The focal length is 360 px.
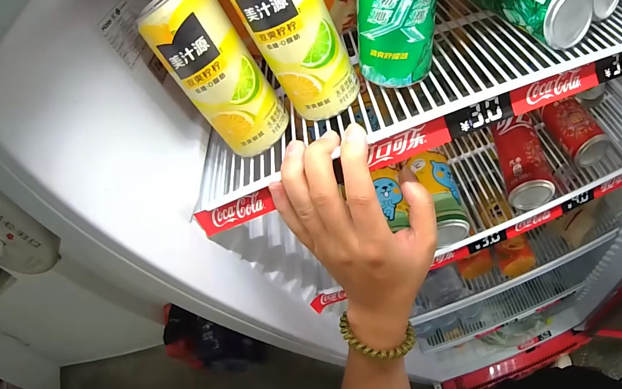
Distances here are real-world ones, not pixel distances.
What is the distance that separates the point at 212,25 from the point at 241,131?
0.09m

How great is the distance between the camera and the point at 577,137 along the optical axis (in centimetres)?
32.0

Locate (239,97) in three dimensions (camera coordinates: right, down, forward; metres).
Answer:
(-0.053, -0.067, 0.243)

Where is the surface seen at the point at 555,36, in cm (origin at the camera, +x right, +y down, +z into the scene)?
(16.8, -11.5, 18.9)

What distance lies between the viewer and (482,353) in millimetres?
1025

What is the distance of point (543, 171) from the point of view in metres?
0.32

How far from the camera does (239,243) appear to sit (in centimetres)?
31.8

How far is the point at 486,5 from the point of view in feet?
0.79

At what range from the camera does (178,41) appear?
20.1 centimetres

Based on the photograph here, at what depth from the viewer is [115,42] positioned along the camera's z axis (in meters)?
0.24

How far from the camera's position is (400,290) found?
0.862ft

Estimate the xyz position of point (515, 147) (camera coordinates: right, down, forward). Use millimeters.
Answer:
(229, -53, 350)

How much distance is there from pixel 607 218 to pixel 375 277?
0.57 metres

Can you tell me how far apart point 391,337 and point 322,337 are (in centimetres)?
14.0

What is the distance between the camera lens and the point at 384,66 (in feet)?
0.79
